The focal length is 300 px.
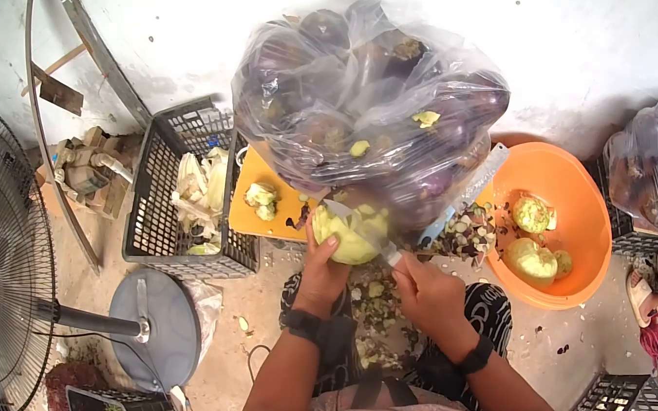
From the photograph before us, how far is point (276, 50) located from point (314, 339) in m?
0.42

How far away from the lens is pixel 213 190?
915 millimetres

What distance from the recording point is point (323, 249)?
38.9 cm

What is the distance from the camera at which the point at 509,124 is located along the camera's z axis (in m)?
0.85

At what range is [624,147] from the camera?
1.660 feet

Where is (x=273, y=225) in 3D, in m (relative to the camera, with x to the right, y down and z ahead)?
(-0.118, 0.041, 0.631)

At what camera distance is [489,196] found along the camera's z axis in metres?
0.60

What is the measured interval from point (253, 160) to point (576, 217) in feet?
3.27

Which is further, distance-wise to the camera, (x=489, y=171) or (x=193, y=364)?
(x=193, y=364)

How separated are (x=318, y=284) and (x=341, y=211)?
0.11 meters

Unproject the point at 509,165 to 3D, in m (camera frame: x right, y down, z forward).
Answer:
(0.588, -0.135, 0.851)

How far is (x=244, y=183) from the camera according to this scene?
66.9 centimetres

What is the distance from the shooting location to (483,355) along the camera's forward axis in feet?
0.98

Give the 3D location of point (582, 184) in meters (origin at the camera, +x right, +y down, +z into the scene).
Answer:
(0.794, -0.070, 0.698)

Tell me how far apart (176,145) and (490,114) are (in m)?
0.98

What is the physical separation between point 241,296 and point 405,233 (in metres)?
0.55

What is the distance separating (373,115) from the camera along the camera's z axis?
0.42 meters

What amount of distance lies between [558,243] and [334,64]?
0.92 m

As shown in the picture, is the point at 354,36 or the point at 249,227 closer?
the point at 354,36

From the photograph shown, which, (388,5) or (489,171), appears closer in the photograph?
(388,5)

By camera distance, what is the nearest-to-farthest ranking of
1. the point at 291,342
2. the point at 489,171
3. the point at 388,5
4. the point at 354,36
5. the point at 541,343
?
1. the point at 291,342
2. the point at 388,5
3. the point at 354,36
4. the point at 489,171
5. the point at 541,343

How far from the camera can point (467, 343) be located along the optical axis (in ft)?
0.99

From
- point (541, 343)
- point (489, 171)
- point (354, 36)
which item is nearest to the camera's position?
point (354, 36)
